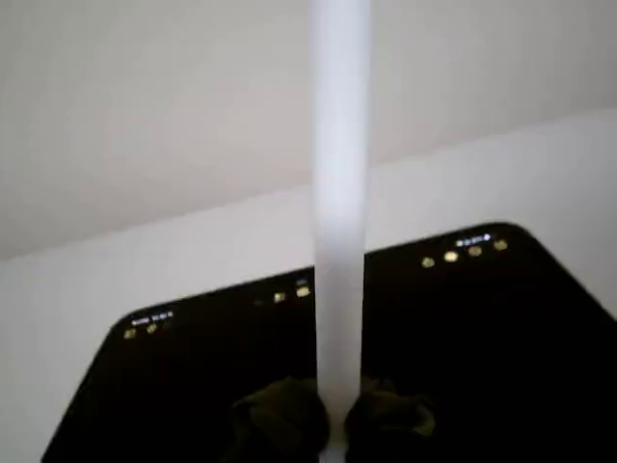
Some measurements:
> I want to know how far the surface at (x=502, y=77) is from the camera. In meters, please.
0.226
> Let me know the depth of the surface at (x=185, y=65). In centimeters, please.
22.1
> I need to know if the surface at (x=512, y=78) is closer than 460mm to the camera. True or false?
true
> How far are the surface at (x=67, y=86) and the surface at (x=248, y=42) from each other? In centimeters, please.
12.9
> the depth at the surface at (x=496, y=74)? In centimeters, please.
22.5
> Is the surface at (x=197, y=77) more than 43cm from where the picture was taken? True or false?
false
